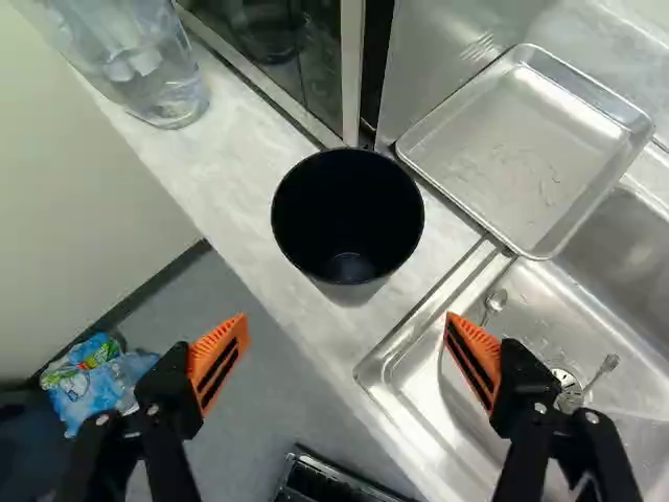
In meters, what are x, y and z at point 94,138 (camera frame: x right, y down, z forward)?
(-0.653, -0.325, 0.631)

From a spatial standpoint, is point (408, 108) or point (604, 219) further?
point (604, 219)

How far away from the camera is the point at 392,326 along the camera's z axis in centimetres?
28.6

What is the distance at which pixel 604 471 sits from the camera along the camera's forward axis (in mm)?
78

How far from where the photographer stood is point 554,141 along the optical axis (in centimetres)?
35.6

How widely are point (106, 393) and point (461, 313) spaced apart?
1280 mm

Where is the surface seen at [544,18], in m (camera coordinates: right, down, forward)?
(0.314, -0.384, 0.369)

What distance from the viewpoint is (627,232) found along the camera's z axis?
36.7 cm

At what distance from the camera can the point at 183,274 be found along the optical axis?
117.6 centimetres

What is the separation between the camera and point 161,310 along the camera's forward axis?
1.132m

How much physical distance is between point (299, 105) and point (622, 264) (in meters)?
0.560

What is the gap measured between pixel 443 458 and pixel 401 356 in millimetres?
105

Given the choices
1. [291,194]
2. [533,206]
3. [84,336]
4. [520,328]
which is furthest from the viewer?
[84,336]

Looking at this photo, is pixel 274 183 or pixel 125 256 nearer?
pixel 274 183

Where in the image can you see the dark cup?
(347, 224)

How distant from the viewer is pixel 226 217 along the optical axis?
33.2cm

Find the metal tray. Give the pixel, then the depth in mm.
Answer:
(528, 146), 353 mm

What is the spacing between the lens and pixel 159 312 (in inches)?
44.50

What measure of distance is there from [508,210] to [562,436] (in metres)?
0.289
